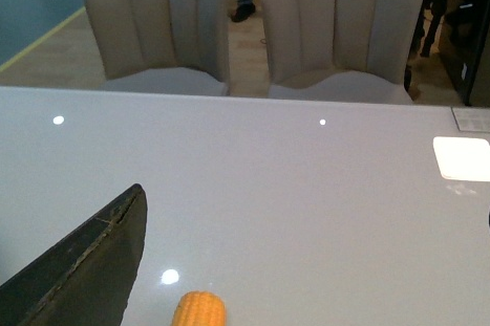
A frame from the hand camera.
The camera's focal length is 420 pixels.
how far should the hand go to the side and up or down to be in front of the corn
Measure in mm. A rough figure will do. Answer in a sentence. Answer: Lining the jaws up with the corn requires a translation of 85 mm left and 284 mm down.
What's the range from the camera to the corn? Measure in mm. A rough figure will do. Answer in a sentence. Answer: In camera coordinates, the corn has a depth of 372 mm.
